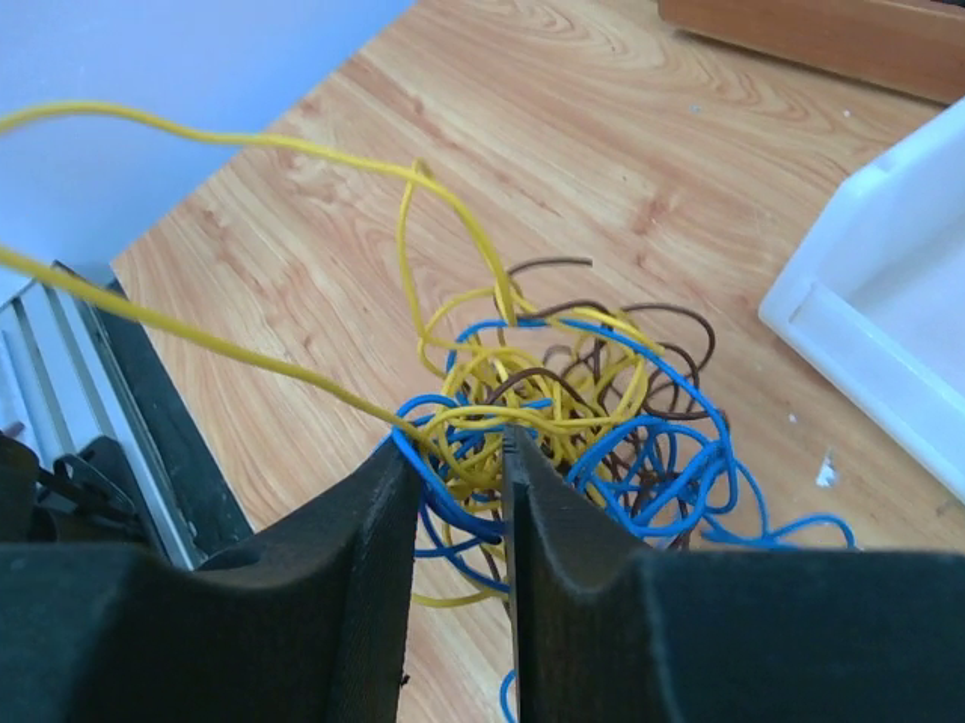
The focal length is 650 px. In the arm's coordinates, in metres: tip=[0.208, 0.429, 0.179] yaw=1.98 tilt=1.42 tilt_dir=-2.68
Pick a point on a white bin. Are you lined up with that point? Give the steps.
White bin: at (950, 300)
Where the gripper would land if it went straight down: (599, 587)
Error right in the image ≈ 0.169 m
Error up in the image ≈ 0.112 m
Image right, in the arm's axes = (cos(yaw), sin(yaw)) = (cos(1.98), sin(1.98)) = (-0.398, 0.917)
Image up, in the arm's axes = (-sin(yaw), cos(yaw)) = (-0.917, -0.398)
Move = error right × image right + error up × image up = 0.169 × (-0.398, 0.917) + 0.112 × (-0.917, -0.398) = (-0.170, 0.110) m
New position = tip + move = (0.208, 0.429) + (-0.170, 0.110) = (0.038, 0.539) m
Distance to move = √((-0.170)² + 0.110²) = 0.202 m
Lined up (within 0.02 m)? 0.202 ≥ 0.02, so no
